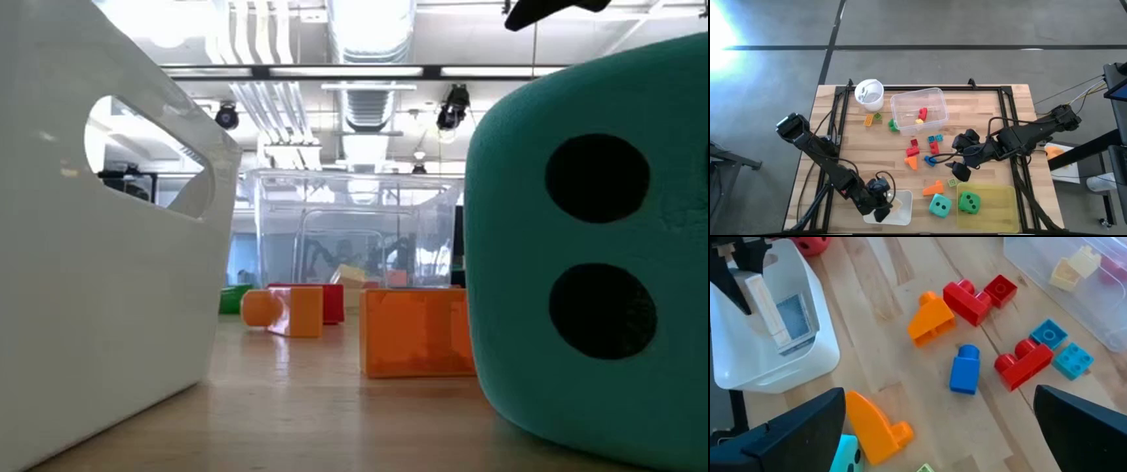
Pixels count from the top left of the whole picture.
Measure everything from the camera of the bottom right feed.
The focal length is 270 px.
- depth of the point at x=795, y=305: 417 millimetres
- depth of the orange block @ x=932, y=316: 355 millimetres
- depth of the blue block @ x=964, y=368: 324 millimetres
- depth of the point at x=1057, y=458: 93 millimetres
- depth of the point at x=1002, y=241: 409 millimetres
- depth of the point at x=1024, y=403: 328 millimetres
